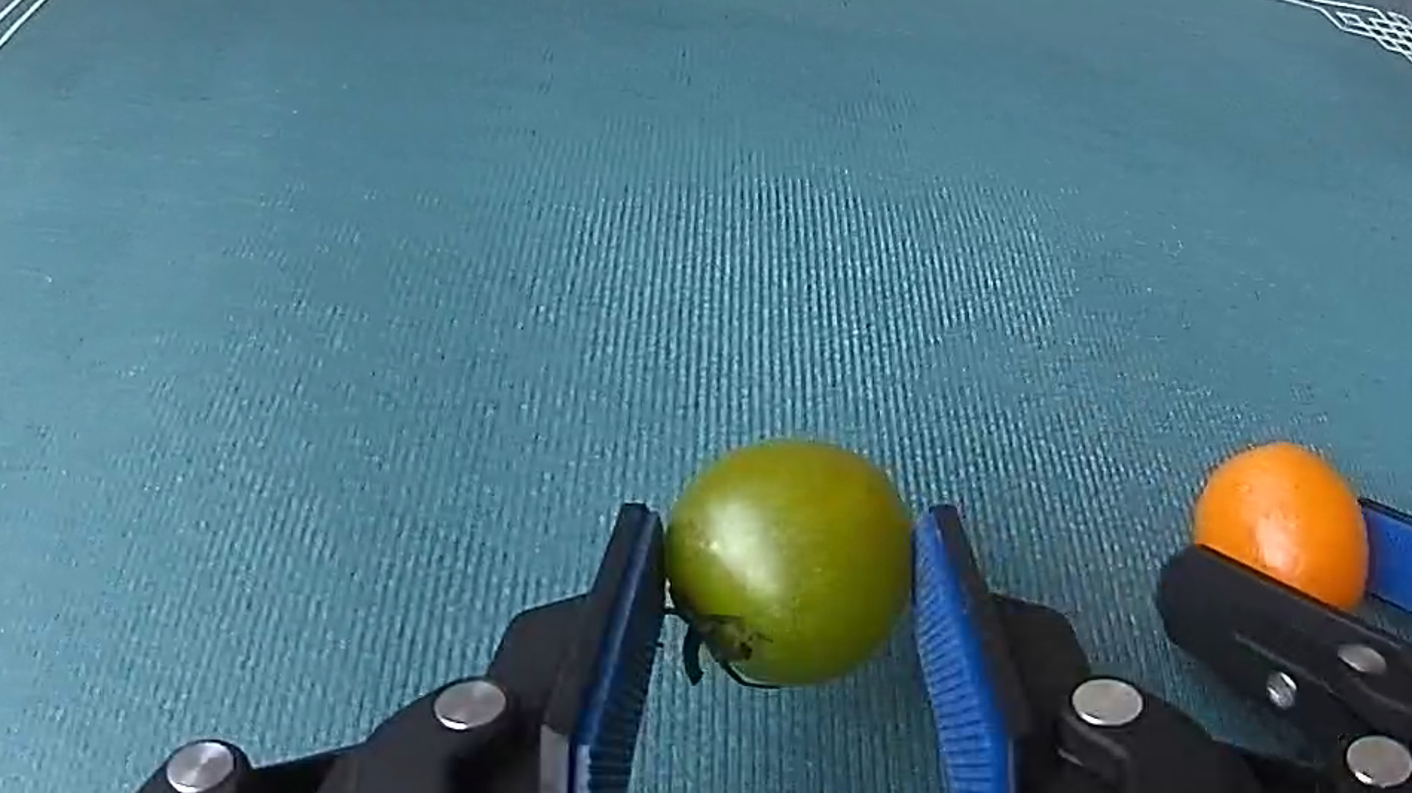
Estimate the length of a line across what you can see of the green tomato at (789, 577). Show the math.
Real size ~ 3.3 cm
Edge pixels: (784, 440), (794, 683)
Apparent size = sqrt((794 - 784)**2 + (683 - 440)**2) = 243 px
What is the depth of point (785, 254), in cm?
22.9
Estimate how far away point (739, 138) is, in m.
0.263
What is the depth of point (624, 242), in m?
0.224
